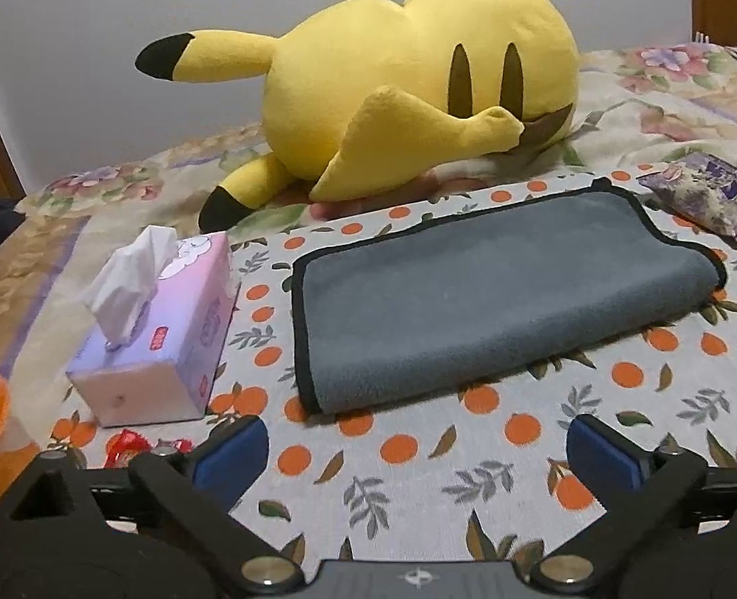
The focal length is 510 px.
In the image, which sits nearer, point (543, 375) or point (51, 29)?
point (543, 375)

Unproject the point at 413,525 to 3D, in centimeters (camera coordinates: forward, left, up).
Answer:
(23.1, -2.0, -11.1)

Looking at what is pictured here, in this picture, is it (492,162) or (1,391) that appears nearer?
(1,391)

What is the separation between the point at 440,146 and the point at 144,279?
308mm

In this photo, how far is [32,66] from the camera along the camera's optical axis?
4.262ft

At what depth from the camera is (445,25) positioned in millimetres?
505

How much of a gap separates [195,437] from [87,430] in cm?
9.9

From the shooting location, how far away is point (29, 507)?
2.97 inches

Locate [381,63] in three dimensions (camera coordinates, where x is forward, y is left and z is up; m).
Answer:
(0.491, -0.009, 0.248)

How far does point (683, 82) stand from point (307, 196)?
2.281ft

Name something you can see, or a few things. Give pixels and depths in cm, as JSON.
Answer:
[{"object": "yellow plush toy", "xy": [416, 79], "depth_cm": 50.1}, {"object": "grey towel", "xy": [483, 289], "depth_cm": 34.4}, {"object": "pink tissue box", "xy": [157, 329], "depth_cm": 30.7}]

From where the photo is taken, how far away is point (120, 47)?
1334 mm

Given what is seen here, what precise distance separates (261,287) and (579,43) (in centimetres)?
157.6

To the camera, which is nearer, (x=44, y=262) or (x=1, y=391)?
(x=1, y=391)

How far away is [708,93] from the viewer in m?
0.674

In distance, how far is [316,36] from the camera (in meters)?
0.499

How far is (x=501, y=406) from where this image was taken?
10.95 inches

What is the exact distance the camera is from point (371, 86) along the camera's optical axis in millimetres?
491
